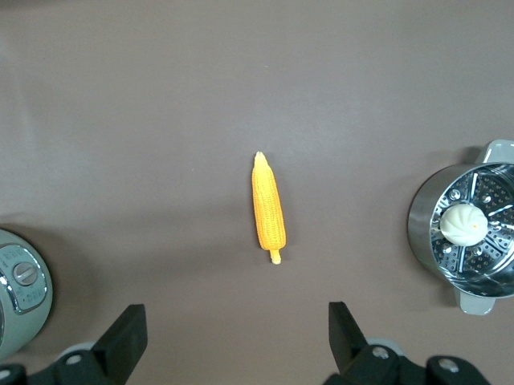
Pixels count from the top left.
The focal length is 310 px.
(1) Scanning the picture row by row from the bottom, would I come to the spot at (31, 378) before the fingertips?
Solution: yes
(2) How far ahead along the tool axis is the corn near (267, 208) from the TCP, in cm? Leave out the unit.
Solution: 38.5
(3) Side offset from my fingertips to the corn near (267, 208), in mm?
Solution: right by 28
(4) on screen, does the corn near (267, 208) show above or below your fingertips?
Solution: above
